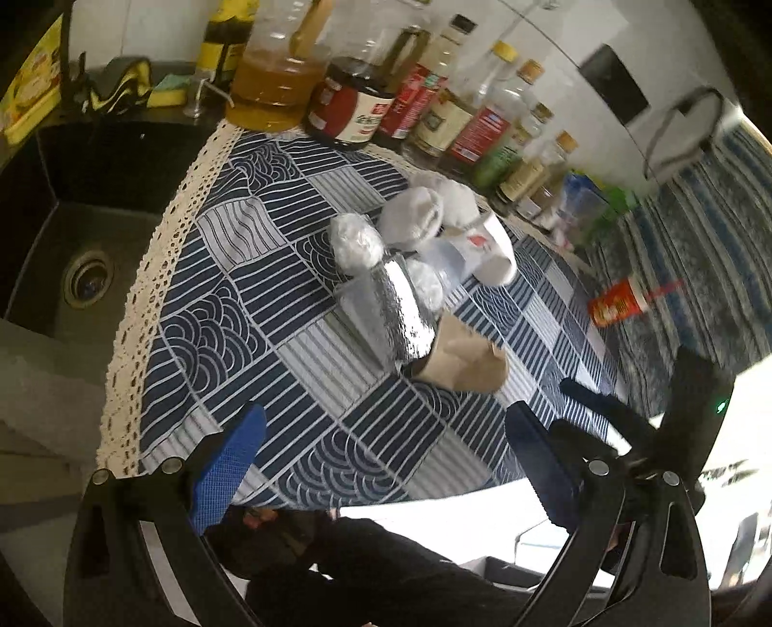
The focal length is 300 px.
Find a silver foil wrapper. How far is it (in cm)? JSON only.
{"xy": [381, 303], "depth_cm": 21.6}
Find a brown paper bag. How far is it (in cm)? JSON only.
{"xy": [462, 362], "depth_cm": 25.2}
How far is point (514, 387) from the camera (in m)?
0.328
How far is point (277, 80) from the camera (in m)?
0.247
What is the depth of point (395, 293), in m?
0.214
